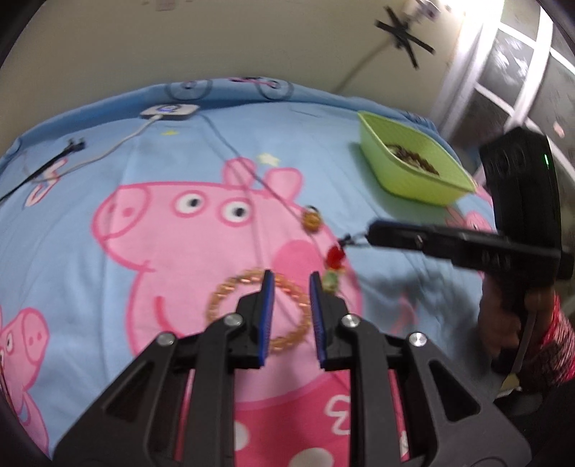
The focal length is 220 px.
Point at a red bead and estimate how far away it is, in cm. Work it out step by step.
Pixel: (336, 255)
Endpoints: (332, 268), (339, 245)
Span in the image = sqrt((339 - 332)**2 + (268 - 245)**2) = 24 px
Physical span ~ 1.9 cm
Depth = focal length * physical span / span in the image = 220 * 1.9 / 24 = 17.4 cm
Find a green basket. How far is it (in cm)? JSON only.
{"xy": [404, 180], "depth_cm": 22.9}
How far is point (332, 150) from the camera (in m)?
0.299
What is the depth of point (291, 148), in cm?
27.9
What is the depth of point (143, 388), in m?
0.044
